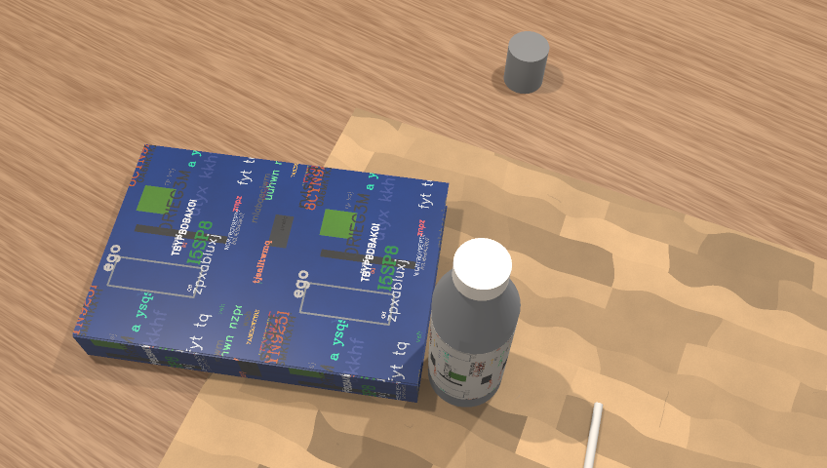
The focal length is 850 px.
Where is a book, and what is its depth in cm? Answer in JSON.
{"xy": [269, 272], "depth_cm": 56.6}
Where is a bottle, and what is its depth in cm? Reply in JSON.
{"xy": [472, 324], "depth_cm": 45.4}
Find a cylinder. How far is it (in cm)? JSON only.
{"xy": [526, 61], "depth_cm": 65.5}
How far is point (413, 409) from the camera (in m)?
0.552
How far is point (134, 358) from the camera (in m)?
0.562
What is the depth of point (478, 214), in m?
0.627
